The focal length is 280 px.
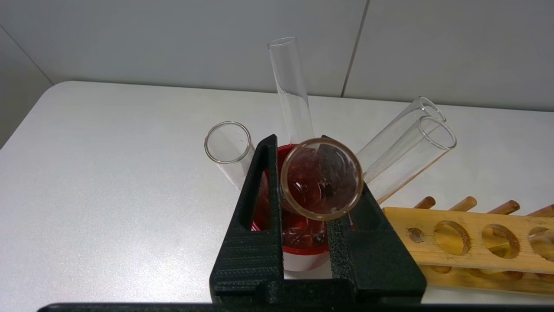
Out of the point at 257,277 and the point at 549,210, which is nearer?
the point at 257,277

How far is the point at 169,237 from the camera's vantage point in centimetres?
26.6

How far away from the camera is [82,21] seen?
30.9 cm

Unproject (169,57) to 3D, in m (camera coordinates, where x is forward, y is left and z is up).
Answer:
(0.339, 0.128, 0.117)

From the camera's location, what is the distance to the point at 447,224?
186 mm

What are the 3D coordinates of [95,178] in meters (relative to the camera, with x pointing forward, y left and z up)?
(0.301, 0.194, -0.027)

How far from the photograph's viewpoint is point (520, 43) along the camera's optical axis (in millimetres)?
282

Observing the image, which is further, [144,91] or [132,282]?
[144,91]

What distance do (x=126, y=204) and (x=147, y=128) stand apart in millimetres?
98

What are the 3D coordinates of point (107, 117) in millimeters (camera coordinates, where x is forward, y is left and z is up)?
(348, 209, 45)

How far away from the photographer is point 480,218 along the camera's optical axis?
0.600 ft

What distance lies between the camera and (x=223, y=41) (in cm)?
31.4

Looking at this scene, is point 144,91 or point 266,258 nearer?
point 266,258

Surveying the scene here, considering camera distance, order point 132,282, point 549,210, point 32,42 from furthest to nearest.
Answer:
point 32,42
point 132,282
point 549,210

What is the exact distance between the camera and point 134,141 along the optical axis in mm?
328

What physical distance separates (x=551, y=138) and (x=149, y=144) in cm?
47.4

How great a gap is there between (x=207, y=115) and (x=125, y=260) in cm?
18.1

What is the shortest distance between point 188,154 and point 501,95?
38.5cm

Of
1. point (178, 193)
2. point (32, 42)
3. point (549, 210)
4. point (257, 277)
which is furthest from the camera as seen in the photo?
point (32, 42)

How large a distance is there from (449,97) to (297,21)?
217 millimetres

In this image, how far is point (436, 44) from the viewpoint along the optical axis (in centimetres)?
29.1

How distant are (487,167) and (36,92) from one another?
0.61 metres

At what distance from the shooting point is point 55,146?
1.063 feet
